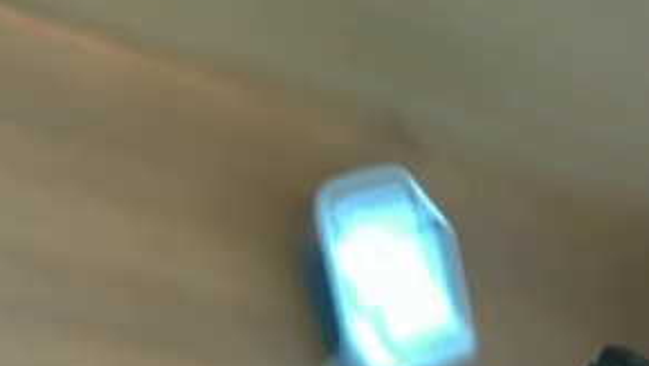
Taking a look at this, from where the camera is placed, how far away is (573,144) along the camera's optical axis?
2.084 ft

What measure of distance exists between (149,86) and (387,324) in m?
0.25

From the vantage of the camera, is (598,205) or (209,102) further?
(598,205)

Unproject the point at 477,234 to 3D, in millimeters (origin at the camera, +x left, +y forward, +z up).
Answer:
(-125, 644, -42)

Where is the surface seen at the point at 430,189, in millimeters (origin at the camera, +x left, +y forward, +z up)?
(-87, 641, -5)

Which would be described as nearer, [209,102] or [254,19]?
[254,19]

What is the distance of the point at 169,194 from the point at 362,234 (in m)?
0.15

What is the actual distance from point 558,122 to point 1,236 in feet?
1.42

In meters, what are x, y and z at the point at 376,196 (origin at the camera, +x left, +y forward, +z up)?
(-0.033, 0.508, -0.009)

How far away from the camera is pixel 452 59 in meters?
0.55

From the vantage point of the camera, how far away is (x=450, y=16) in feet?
1.66

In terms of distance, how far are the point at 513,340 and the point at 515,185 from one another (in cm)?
14.4

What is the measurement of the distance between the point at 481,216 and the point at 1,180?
1.302 feet

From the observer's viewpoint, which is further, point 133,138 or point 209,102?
point 209,102

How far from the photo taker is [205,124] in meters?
0.57

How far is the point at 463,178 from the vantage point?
66.2 cm

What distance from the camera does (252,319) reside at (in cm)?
52.1

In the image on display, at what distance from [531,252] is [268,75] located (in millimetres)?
275

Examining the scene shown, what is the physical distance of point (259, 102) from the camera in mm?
600

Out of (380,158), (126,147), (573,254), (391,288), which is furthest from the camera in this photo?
(573,254)

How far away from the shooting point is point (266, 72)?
1.910 feet

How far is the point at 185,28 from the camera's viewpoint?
1.775 feet

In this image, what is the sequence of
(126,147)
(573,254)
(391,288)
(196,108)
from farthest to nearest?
(573,254)
(196,108)
(126,147)
(391,288)
